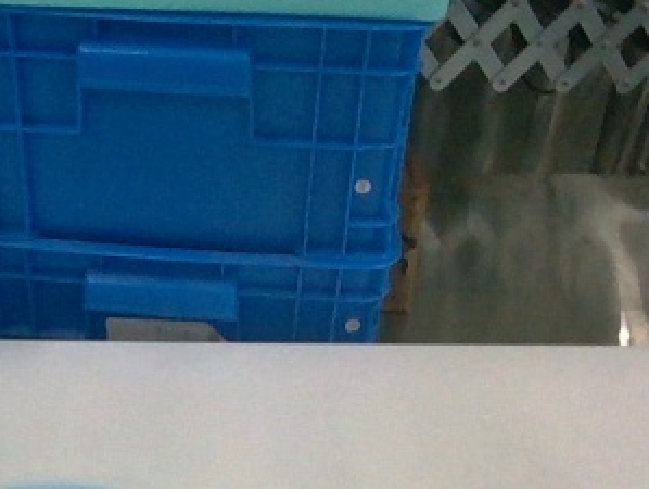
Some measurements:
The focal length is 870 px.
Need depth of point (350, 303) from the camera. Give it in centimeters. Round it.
60 cm, roughly.
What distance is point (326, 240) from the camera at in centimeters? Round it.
Roughly 58 cm.
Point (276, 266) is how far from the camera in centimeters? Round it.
58 cm.
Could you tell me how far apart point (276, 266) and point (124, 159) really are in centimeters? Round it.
Roughly 12 cm.
